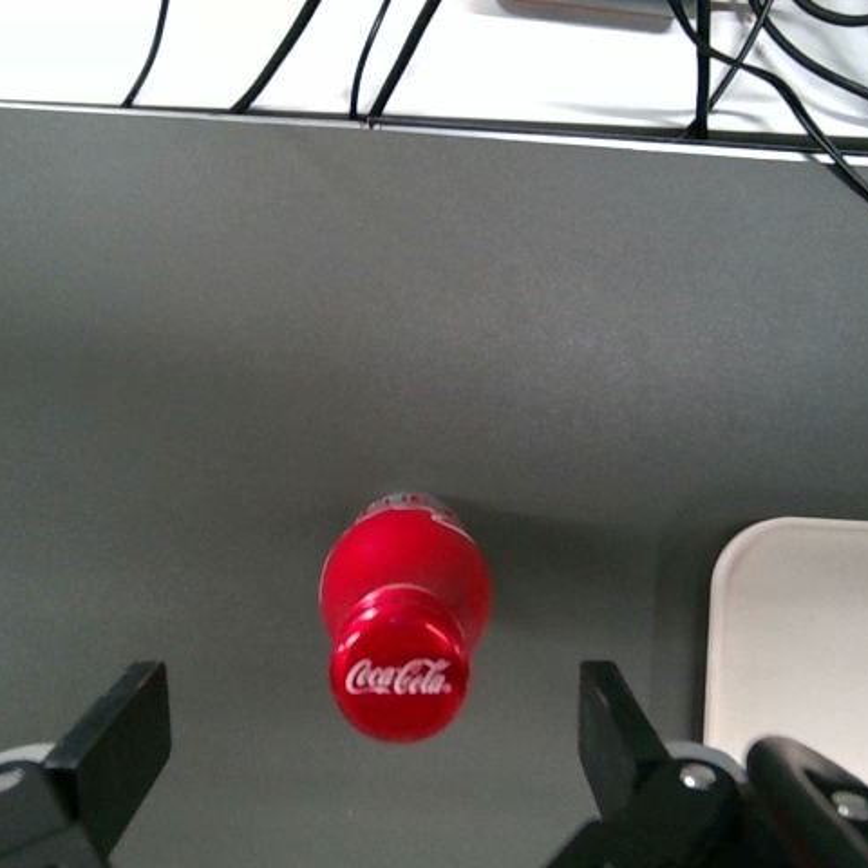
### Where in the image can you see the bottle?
405,588

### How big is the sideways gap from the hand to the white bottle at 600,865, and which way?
I can't tell, because I don't see any white bottle.

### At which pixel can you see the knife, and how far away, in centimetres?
I can't answer that: there isn't a knife in the photo.

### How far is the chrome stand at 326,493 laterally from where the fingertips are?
There isn't a chrome stand in this view.

